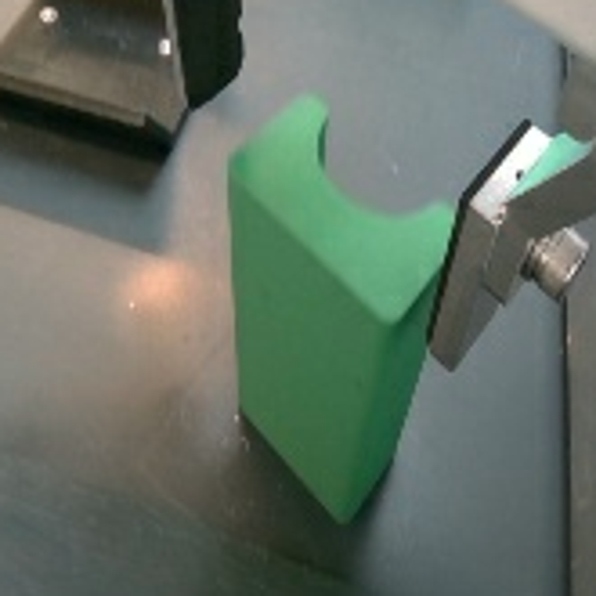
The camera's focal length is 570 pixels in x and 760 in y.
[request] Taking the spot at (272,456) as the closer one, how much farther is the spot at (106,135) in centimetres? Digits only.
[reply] 7.9
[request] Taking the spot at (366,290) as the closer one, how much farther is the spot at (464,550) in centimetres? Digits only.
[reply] 7.4
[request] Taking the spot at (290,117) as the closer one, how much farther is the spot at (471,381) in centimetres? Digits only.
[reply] 8.1
